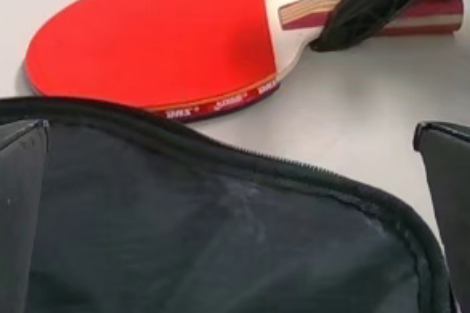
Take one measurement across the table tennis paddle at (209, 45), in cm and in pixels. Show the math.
True size ≈ 16.9 cm
Endpoints: (29, 45), (307, 45)
Apparent size = 307 - 29 = 278 px
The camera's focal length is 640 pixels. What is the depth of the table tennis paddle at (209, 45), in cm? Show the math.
Depth = focal length · true size / apparent size = 640 · 16.9 / 278 = 38.9 cm
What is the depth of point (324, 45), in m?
0.360
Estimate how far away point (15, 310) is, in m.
0.082
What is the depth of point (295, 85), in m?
0.342
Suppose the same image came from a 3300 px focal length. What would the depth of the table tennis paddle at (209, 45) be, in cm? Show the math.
Depth = focal length · true size / apparent size = 3300 · 16.9 / 278 = 200.6 cm
